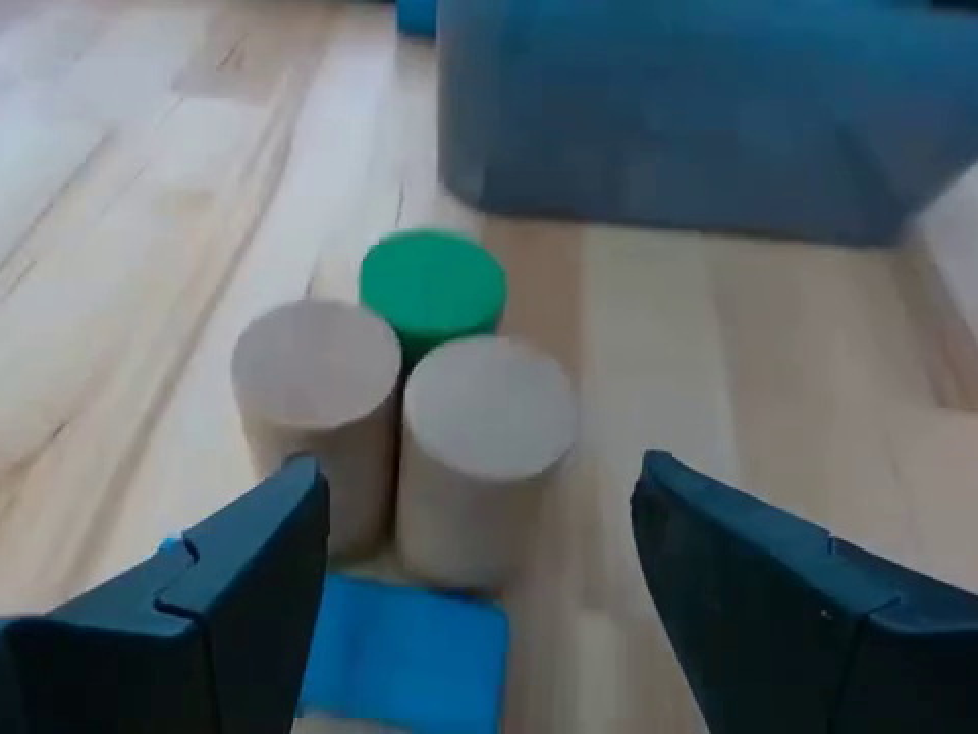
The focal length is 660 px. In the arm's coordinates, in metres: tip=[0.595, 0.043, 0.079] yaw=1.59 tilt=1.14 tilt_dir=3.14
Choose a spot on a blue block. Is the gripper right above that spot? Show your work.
Blue block: at (408, 643)
Spot straight below the gripper: (475, 506)
Gap right in the picture ~ -0.009 m
Gap up in the picture ~ -0.010 m
Picture right, in the arm's axes = (cos(yaw), sin(yaw)) = (cos(1.59), sin(1.59)) = (-0.019, 1.000)
Picture up, in the arm's axes = (-sin(yaw), cos(yaw)) = (-1.000, -0.019)
Move = gap right * picture right + gap up * picture up = -0.009 * (-0.019, 1.000) + (-0.010) * (-1.000, -0.019) = (0.010, -0.009) m
Goal = tip + move = (0.595, 0.043) + (0.010, -0.009) = (0.605, 0.034) m
Distance to move = sqrt(0.010**2 + (-0.009)**2) = 0.013 m
Lined up (within 0.02 m)? 0.013 < 0.02, so yes
